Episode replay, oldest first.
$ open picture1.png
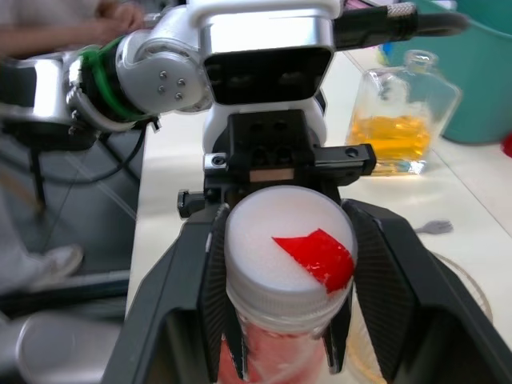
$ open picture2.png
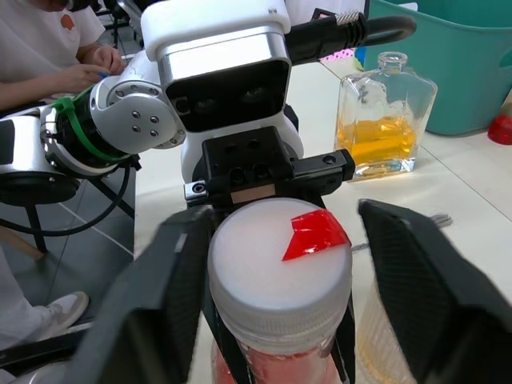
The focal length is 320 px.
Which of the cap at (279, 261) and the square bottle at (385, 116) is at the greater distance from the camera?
The square bottle

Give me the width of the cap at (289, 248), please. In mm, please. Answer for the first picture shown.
About 34 millimetres

